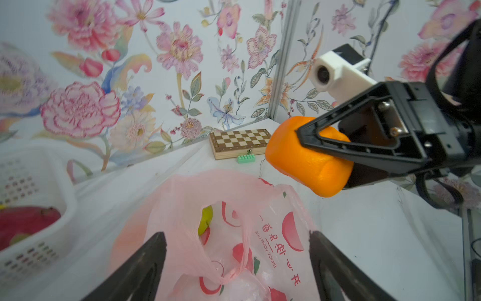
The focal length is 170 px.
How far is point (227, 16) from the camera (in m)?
0.562
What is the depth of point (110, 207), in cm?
38.6
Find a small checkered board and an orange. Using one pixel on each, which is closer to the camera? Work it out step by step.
Small checkered board: pixel (231, 144), depth ≈ 58.9 cm
Orange: pixel (318, 169), depth ≈ 12.8 cm
Comparison: 12.8 < 58.9
Closer: orange
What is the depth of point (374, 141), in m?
0.132
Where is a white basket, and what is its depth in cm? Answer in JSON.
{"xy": [40, 171], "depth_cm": 37.4}
